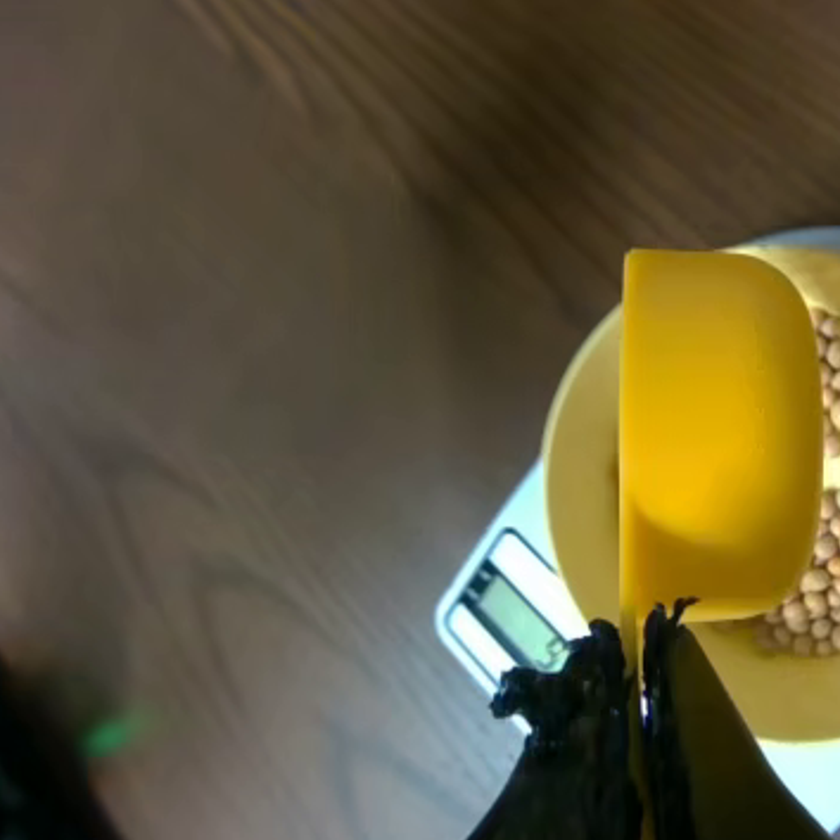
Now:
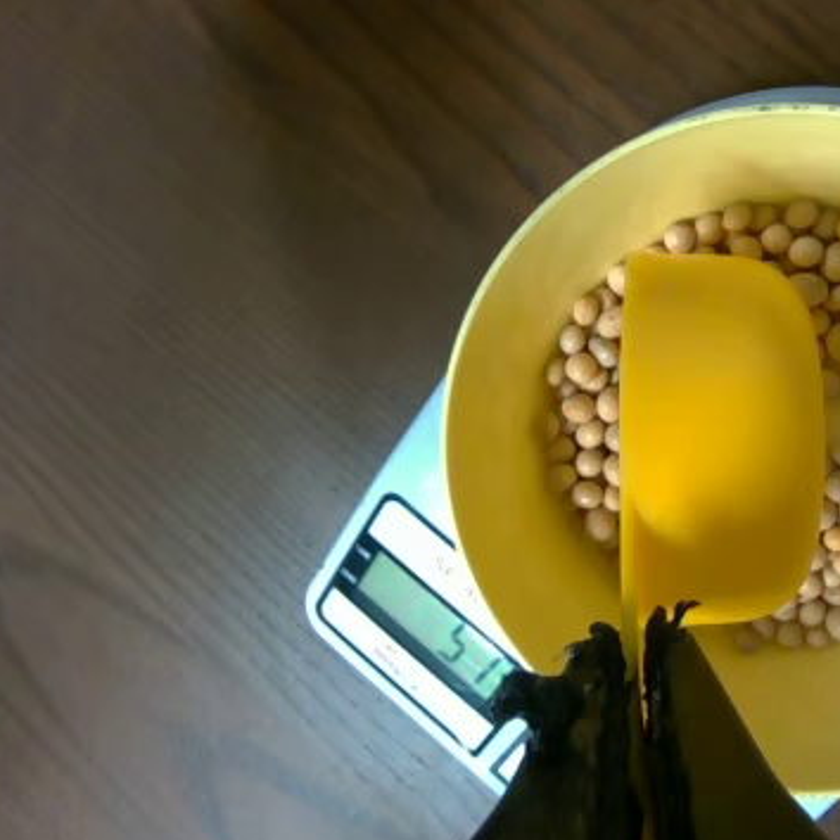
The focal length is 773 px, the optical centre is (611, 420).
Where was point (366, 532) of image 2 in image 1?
[488, 558]
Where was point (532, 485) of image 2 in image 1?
[609, 511]
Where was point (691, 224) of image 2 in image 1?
hidden
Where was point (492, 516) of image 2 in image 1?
[577, 528]
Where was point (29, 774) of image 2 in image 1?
[214, 754]
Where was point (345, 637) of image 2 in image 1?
[465, 646]
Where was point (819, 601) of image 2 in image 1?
[827, 618]
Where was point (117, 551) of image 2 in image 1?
[301, 573]
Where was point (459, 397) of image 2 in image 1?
[558, 440]
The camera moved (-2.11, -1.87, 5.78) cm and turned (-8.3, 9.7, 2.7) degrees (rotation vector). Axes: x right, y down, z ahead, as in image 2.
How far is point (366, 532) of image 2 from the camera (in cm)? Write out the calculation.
Match in image 1: (488, 558)
Lens distortion: small
Without the rotation = (488, 558) rotated by (8.3, -9.7, -2.7) degrees = (356, 457)
Disparity in y = 457 - 532 = -75 px
Pixels from centre = 457 - 420 = 37 px
Depth = (focal length × move down - pixels from centre × move ahead) / disparity = (773 × (-1.87) - 37 × 5.78) / (-75) = (-1445.51 - 213.86) / (-75) = -1659.37 / (-75) = 22.1 cm
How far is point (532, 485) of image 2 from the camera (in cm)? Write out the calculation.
Match in image 1: (609, 511)
Lens distortion: small
Without the rotation = (609, 511) rotated by (8.3, -9.7, -2.7) degrees = (479, 402)
Disparity in y = 402 - 485 = -83 px
Pixels from centre = 402 - 420 = -18 px
Depth = (focal length × move down - pixels from centre × move ahead) / disparity = (773 × (-1.87) - (-18) × 5.78) / (-83) = (-1445.51 - (-104.04)) / (-83) = -1341.47 / (-83) = 16.2 cm
